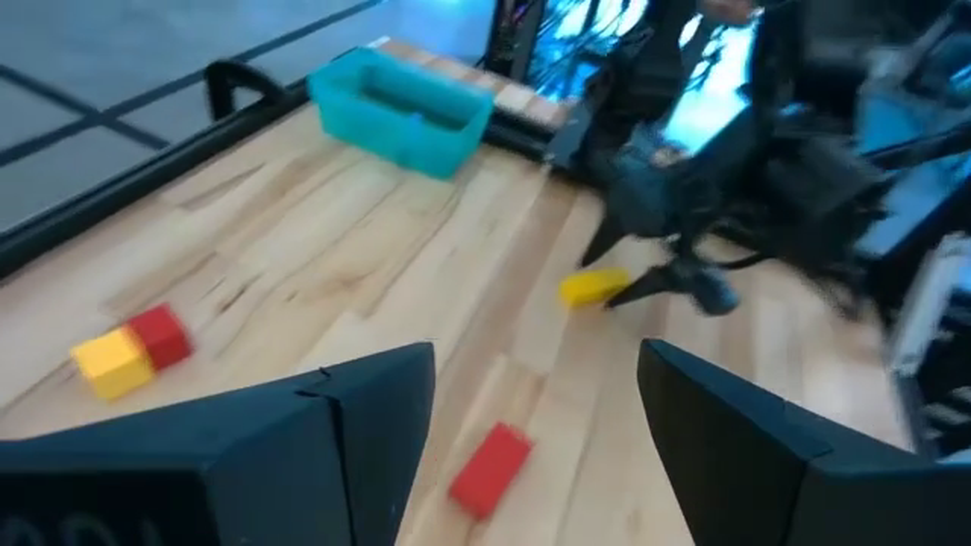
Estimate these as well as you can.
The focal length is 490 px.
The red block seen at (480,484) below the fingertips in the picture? yes
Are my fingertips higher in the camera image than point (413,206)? no
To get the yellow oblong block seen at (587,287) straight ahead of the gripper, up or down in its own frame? down
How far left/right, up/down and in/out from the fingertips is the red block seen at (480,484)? left 0.017 m, down 0.181 m, forward 0.159 m
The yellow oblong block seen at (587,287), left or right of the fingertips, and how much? right 0.082 m
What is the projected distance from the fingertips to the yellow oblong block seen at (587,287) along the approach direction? 0.345 m
